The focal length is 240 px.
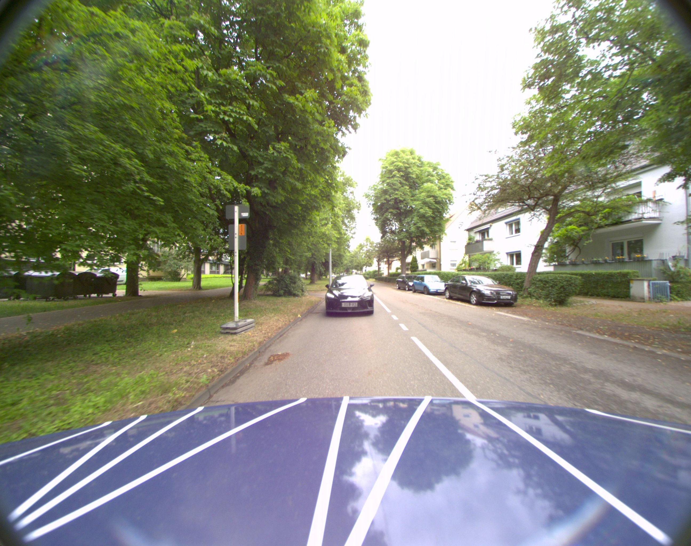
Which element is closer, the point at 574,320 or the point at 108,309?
the point at 574,320

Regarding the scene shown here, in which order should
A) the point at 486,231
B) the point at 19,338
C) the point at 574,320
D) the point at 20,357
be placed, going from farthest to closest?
the point at 486,231 → the point at 574,320 → the point at 19,338 → the point at 20,357

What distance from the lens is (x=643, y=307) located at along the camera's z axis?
33.5ft

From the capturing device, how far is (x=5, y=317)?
24.7ft

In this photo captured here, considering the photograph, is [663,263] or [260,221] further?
[663,263]

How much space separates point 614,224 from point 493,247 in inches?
440

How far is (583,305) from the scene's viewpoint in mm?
10603

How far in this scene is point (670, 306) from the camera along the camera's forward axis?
10.3 meters

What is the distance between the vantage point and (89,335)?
19.0 feet

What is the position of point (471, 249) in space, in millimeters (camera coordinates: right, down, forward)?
(13694, -2854, 26705)

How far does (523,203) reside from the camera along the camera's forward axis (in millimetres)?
12067

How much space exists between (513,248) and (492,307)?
14.2m

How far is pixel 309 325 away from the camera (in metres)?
8.07

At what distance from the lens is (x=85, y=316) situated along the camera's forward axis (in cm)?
815

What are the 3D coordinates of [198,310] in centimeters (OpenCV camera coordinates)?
(-564, 132, 921)

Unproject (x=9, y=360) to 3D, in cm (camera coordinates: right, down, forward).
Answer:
(-579, 146, 416)

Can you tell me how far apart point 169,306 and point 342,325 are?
8.59m

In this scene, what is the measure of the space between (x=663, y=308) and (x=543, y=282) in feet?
14.1

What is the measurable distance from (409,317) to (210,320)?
6.68m

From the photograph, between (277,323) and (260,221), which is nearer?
(277,323)

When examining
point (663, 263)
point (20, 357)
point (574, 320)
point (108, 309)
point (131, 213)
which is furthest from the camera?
point (663, 263)

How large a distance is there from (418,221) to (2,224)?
83.4 ft

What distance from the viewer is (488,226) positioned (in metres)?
25.2
